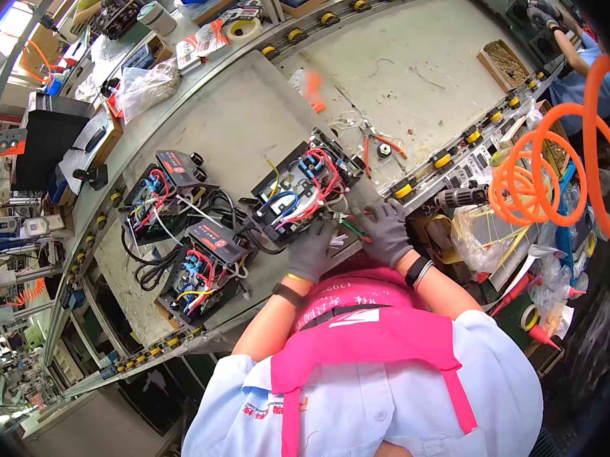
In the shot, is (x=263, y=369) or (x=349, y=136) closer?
(x=263, y=369)

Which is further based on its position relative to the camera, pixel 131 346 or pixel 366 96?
pixel 131 346

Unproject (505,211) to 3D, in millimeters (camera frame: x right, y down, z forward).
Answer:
(248, -18, 210)

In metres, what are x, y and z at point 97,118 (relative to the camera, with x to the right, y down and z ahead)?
(-0.780, -0.414, 0.546)

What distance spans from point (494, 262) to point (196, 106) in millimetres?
895

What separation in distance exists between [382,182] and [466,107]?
405 mm

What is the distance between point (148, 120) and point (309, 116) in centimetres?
52.5

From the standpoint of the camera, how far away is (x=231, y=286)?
0.541m

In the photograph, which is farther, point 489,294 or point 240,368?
point 489,294

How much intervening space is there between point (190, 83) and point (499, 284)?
108.0 cm

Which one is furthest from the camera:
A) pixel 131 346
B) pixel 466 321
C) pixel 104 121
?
pixel 131 346

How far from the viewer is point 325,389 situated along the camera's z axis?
198 millimetres

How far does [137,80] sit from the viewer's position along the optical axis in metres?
0.477

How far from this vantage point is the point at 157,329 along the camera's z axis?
2.333ft

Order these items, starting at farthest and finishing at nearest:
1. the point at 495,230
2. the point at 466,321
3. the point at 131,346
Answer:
the point at 131,346 → the point at 495,230 → the point at 466,321

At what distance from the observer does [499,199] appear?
21.0cm

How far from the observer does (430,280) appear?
37.9cm

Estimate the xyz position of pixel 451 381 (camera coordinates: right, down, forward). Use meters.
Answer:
(0.153, 0.158, 0.167)

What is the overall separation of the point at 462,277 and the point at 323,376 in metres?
0.940

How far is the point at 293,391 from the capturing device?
0.638 ft

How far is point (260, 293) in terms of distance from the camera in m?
0.564

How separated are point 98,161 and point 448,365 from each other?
1045mm

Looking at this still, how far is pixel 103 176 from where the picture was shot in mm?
574
